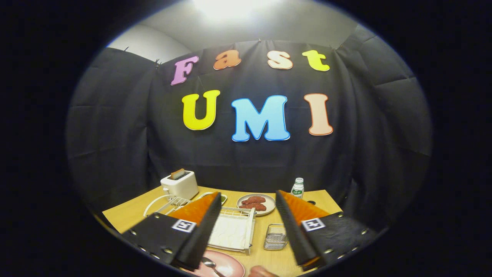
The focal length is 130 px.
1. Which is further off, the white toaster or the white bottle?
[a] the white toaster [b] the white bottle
a
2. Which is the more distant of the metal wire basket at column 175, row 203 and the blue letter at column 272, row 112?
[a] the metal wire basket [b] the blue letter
b
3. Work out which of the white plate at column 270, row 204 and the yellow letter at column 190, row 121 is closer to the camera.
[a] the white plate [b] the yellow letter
a
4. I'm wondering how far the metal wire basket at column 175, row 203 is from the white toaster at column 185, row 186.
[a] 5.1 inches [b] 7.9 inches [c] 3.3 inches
a
